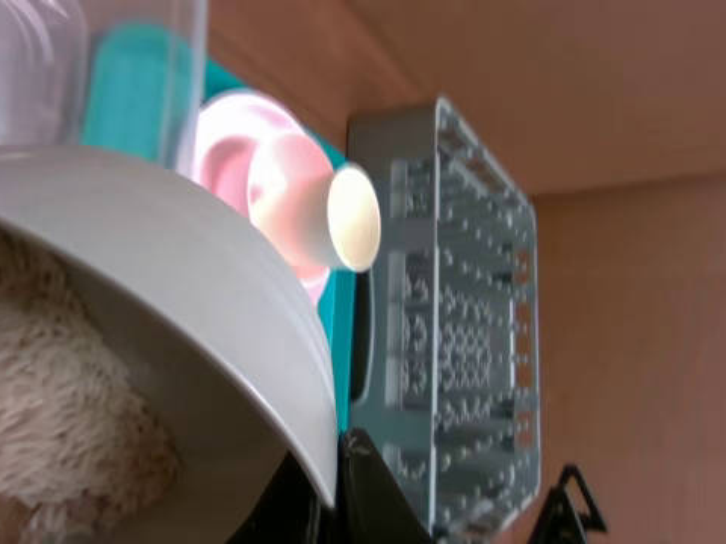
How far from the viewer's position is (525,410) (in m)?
0.876

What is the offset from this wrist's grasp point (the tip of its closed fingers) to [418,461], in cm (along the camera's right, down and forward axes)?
(5.7, 14.3, 36.4)

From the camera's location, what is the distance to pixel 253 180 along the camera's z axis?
380mm

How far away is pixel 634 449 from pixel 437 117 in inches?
35.04

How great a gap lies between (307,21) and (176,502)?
1.530 ft

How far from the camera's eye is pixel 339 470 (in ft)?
0.250

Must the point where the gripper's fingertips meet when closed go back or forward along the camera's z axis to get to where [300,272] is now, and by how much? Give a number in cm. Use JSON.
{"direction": "forward", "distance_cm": 27.7}

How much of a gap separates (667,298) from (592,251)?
17.4 centimetres

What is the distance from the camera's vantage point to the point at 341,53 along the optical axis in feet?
1.739

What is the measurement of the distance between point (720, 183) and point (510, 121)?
20.67 inches

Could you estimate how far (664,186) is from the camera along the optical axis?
1.072 metres

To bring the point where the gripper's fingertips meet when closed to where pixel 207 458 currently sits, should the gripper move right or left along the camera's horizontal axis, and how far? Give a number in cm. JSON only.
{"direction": "left", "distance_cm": 3.6}

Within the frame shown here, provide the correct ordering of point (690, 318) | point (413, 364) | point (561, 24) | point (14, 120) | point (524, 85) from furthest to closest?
point (690, 318) > point (524, 85) > point (561, 24) > point (413, 364) > point (14, 120)

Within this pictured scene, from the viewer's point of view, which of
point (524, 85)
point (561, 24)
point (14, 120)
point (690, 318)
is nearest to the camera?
point (14, 120)

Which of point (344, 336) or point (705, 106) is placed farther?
point (705, 106)

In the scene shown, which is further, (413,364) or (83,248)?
(413,364)

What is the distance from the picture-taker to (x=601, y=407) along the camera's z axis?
1.076 m

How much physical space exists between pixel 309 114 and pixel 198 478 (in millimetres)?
403

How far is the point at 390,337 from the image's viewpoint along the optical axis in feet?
1.609

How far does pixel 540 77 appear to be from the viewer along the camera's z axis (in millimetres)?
697

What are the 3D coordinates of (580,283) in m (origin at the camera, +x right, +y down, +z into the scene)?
(0.483, 0.026, 1.125)

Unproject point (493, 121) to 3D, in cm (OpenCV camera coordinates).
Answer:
(21.4, -24.8, 82.3)

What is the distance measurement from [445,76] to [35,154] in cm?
69.1

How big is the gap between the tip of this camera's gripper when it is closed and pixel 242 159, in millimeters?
307

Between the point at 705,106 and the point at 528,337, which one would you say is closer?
the point at 705,106

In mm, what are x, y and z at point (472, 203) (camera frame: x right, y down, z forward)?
(157, -99, 721)

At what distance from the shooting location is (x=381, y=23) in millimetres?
594
